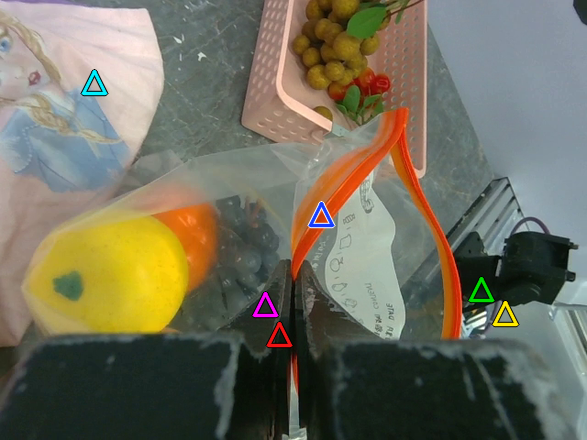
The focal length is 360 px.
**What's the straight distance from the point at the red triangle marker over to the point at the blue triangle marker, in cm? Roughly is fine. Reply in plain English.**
The estimated distance from the point at the blue triangle marker to the point at the red triangle marker is 5 centimetres.

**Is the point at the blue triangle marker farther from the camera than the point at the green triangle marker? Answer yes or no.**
No

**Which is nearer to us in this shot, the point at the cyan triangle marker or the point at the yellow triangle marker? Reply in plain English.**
Between the point at the cyan triangle marker and the point at the yellow triangle marker, the one that comes first in depth is the point at the cyan triangle marker.

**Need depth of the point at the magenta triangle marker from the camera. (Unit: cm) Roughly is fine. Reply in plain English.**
Along the camera's viewing axis, the point at the magenta triangle marker is 10 centimetres out.

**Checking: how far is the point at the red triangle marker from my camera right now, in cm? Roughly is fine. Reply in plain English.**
The z-distance from the camera to the point at the red triangle marker is 8 centimetres.

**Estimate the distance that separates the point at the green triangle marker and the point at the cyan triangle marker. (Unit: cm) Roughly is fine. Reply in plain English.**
The point at the green triangle marker and the point at the cyan triangle marker sit about 51 centimetres from each other.

